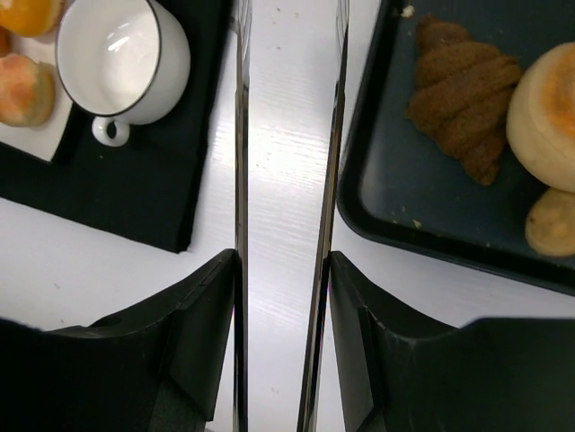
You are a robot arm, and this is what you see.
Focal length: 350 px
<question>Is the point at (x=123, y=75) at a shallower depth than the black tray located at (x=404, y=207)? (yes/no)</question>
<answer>No.</answer>
